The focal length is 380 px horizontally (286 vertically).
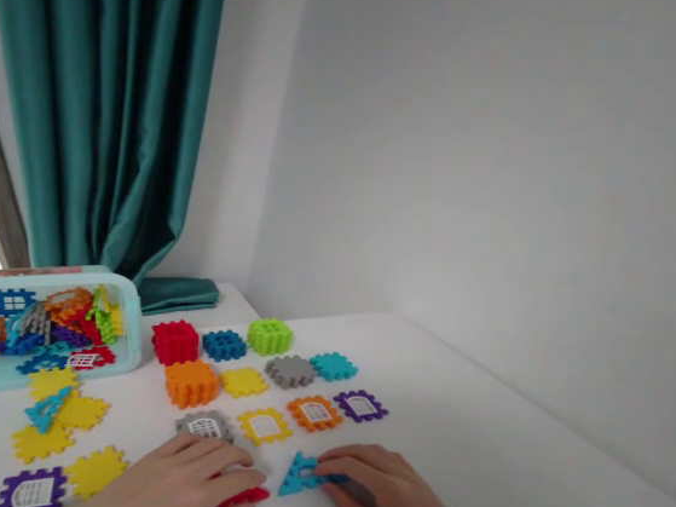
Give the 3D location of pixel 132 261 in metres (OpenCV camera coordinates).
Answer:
(-0.558, 0.019, 0.951)

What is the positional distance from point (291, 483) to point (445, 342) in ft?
1.24

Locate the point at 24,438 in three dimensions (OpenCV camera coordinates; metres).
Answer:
(-0.301, 0.241, 0.273)

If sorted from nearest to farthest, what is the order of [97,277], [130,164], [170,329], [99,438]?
1. [99,438]
2. [97,277]
3. [170,329]
4. [130,164]

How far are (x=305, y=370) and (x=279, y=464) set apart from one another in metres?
0.15

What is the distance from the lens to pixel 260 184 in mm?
1110

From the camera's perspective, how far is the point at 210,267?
1.22m

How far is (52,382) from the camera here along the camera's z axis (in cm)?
34.1

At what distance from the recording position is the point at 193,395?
0.37 metres

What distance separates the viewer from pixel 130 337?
0.39 meters

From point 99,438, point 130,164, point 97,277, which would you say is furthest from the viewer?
point 130,164

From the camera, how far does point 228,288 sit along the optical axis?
1216mm

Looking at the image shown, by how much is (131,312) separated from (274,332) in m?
0.20

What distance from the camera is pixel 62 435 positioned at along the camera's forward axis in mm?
292

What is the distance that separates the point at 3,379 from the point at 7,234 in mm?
704

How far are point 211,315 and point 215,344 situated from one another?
1.805ft

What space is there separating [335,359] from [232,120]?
90.4cm

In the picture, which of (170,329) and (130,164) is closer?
(170,329)

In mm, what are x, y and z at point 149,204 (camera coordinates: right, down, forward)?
(-452, -169, 875)

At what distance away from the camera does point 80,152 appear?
68.6cm

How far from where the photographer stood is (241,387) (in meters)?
0.43
